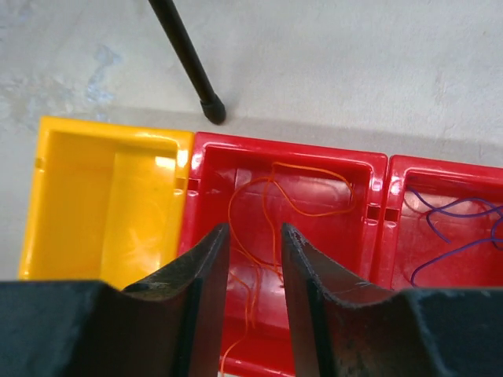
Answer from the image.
Which way should the end effector shift to line up with the yellow plastic bin seen at column 108, row 190, left or right?
Answer:
Left.
How far forward until the jaws are level with the yellow plastic bin seen at column 108, row 190?
Answer:
4.2 inches.
Suppose you drive the end effector forward by 2 inches. Would you still come up short of the red plastic bin seen at column 225, row 161? (yes/no)
Answer:
Yes.
What is the lateral distance, with direction, from the gripper tips to the red plastic bin seen at column 225, row 161?
Answer:
0.8 inches to the left.
